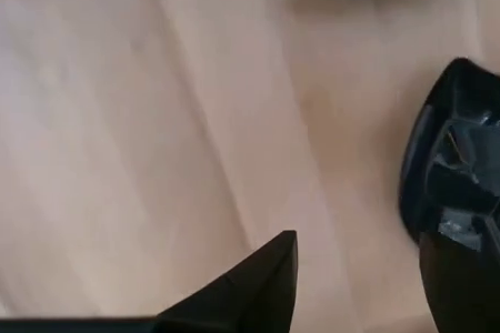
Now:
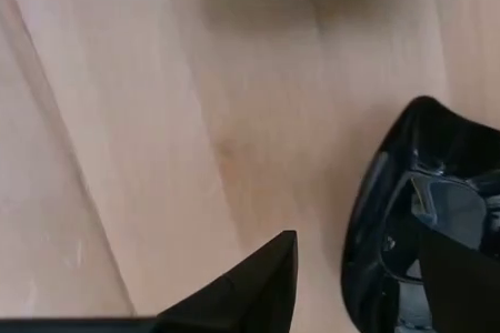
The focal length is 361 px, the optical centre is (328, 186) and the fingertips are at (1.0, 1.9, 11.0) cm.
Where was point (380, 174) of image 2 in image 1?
[426, 123]
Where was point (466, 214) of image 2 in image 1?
[496, 149]
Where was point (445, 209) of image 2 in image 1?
[479, 144]
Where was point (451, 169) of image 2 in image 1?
[484, 116]
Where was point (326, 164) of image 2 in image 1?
[383, 115]
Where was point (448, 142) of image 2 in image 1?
[481, 95]
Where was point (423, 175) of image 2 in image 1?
[462, 123]
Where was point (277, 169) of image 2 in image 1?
[346, 120]
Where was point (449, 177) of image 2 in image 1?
[483, 123]
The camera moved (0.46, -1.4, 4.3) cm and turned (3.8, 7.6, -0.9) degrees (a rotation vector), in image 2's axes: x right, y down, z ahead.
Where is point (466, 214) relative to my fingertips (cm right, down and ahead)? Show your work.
Match in image 1: (496, 149)
Lens distortion: small
With the camera's turn undone = (496, 149) rotated by (-3.8, -7.6, 0.9) degrees = (441, 176)
Parallax in y = 176 - 214 = -38 px
Pixels from centre = 176 - 186 = -10 px
Depth = (focal length * move down - pixels from centre * move ahead) / parallax = (361 * (-1.4) - (-10) * 4.3) / (-38) = (-505.4 - (-43)) / (-38) = -462.4 / (-38) = 12.2 cm
Right of the camera = (x - centre x) * depth / focal length = (466 - 328) * 12.2 / 361 = 4.7 cm
Down from the camera = (y - centre y) * depth / focal length = (214 - 186) * 12.2 / 361 = 0.9 cm
Offset = (right, down, depth) - fingertips = (4.7, 0.9, 12.2) - (1.0, 1.9, 11.0) = (3.7, -1.0, 1.2) cm
Between the fingers? no
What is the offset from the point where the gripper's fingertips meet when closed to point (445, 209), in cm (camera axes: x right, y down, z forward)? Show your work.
Match in image 1: (479, 144)
Lens distortion: small
With the camera's turn undone = (479, 144) rotated by (-3.8, -7.6, 0.9) degrees = (425, 171)
Parallax in y = 171 - 209 = -38 px
Pixels from centre = 171 - 186 = -15 px
Depth = (focal length * move down - pixels from centre * move ahead) / parallax = (361 * (-1.4) - (-15) * 4.3) / (-38) = (-505.4 - (-64.5)) / (-38) = -440.9 / (-38) = 11.6 cm
Right of the camera = (x - centre x) * depth / focal length = (445 - 328) * 11.6 / 361 = 3.8 cm
Down from the camera = (y - centre y) * depth / focal length = (209 - 186) * 11.6 / 361 = 0.7 cm
Offset = (right, down, depth) - fingertips = (3.8, 0.7, 11.6) - (1.0, 1.9, 11.0) = (2.8, -1.2, 0.6) cm
Between the fingers? maybe
